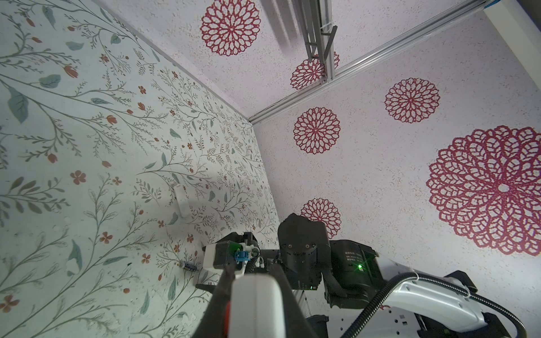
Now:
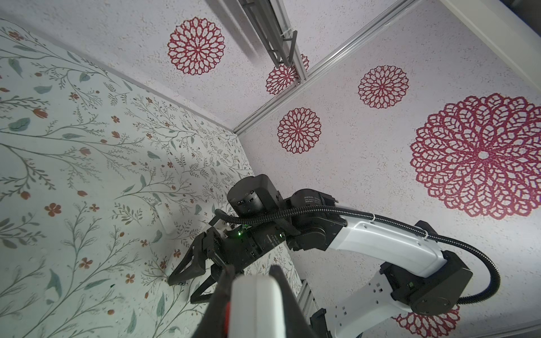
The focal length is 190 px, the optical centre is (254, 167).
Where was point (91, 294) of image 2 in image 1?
[109, 270]
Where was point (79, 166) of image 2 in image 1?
[105, 135]
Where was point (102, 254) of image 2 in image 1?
[121, 230]
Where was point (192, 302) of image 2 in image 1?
[200, 289]
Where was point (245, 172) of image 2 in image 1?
[256, 163]
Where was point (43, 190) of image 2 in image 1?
[70, 155]
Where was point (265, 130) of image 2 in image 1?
[281, 124]
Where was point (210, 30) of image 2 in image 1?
[248, 10]
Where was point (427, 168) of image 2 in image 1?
[442, 191]
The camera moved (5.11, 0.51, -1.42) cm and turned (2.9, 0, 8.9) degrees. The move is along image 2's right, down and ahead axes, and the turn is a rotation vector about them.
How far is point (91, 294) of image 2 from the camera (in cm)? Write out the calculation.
In image 1: (109, 270)
Lens distortion: small, but non-square pixels can throw off triangulation
Depth ≈ 24.3 cm
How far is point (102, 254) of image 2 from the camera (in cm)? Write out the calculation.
In image 1: (121, 230)
Lens distortion: small
Without the rotation = (121, 230) rotated by (-2.9, 0, -8.9) degrees = (131, 261)
Disparity in x = 131 − 102 = 29 px
Pixels from centre = 131 − 254 = -123 px
Depth = (focal length × move right − pixels from centre × move ahead) ÷ disparity = (190 × 5.11 − (-123) × (-1.42)) ÷ 29 = (970.9 − 174.66) ÷ 29 = 796.24 ÷ 29 = 27.5 cm
